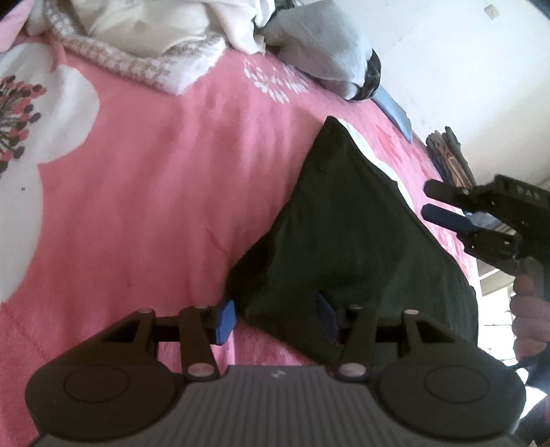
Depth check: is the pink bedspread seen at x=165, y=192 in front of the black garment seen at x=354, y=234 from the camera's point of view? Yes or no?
Yes
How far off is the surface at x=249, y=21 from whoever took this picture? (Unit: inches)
10.2 in, roughly.
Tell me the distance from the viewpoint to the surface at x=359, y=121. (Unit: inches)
16.9 in or so.
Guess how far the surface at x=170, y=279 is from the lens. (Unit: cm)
That's 13.5 cm.
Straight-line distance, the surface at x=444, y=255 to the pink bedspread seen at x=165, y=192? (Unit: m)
Looks like 0.433 m.
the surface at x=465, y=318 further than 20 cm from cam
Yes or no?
Yes
